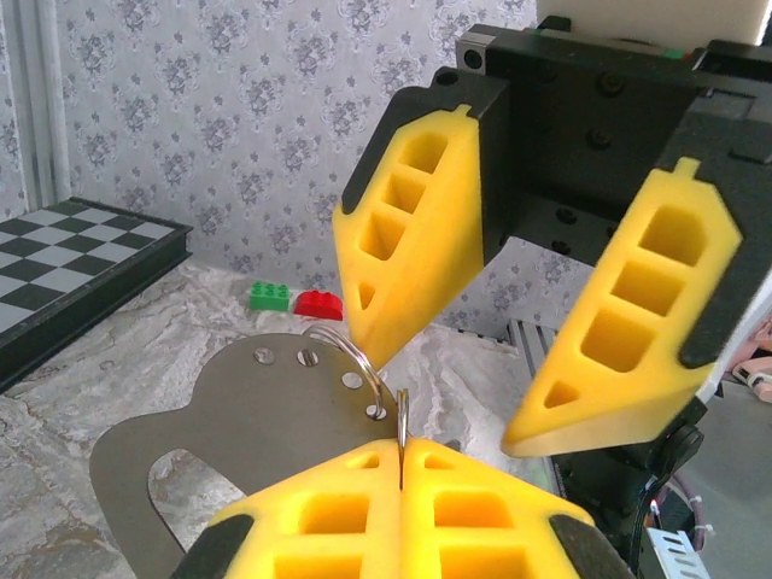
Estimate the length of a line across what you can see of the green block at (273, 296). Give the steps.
Physical size ≈ 4.7 cm
Edges: (250, 295), (288, 297)
Apparent size = sqrt((288 - 250)^2 + (297 - 295)^2) = 38 px
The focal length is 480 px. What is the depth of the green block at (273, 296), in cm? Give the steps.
Depth = focal length * physical size / apparent size = 480 * 4.7 / 38 = 59.4 cm
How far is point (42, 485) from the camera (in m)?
0.33
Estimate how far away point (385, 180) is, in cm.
11.8
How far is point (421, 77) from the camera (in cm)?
60.5
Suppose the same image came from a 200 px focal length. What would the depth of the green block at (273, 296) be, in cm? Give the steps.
Depth = focal length * physical size / apparent size = 200 * 4.7 / 38 = 24.7 cm
